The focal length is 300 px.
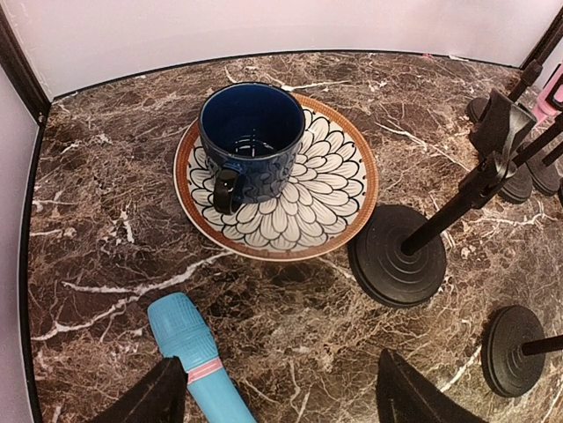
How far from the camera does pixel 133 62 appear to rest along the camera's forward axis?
0.40m

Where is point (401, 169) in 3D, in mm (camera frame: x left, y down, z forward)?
(-159, -54, 352)

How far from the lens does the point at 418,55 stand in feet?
1.61

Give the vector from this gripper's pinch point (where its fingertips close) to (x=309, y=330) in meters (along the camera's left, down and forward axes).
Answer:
(-0.029, 0.052, 0.166)

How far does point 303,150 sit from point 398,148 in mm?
132

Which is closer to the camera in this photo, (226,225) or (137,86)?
(226,225)

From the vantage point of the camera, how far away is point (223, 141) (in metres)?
0.29

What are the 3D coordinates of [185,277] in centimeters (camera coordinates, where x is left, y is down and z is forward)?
(8.3, 6.0, 27.0)

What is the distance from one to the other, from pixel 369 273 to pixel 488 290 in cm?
17.0

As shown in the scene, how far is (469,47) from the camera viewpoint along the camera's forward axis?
0.53m

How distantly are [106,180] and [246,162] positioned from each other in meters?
0.19

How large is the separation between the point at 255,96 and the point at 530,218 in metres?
0.43

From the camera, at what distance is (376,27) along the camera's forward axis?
454 mm

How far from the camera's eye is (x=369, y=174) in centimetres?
30.2

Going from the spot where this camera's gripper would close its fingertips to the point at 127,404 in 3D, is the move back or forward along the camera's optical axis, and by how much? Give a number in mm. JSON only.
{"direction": "back", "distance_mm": 32}

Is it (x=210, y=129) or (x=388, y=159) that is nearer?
(x=210, y=129)

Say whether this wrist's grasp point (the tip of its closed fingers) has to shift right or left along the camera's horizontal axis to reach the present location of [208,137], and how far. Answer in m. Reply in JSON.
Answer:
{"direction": "left", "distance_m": 0.054}

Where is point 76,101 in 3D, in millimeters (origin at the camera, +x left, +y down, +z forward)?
(294, -164, 362)

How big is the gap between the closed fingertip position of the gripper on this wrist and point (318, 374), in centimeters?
17.7

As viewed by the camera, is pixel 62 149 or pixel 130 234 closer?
pixel 130 234

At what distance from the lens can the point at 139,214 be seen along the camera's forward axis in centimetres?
29.4

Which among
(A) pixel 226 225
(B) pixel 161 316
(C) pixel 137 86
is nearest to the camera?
(B) pixel 161 316

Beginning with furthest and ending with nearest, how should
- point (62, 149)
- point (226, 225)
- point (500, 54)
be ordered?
point (500, 54)
point (62, 149)
point (226, 225)

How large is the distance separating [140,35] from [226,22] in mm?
130

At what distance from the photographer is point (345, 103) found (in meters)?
0.40

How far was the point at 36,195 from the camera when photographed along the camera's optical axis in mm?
291

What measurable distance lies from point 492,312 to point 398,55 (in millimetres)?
459
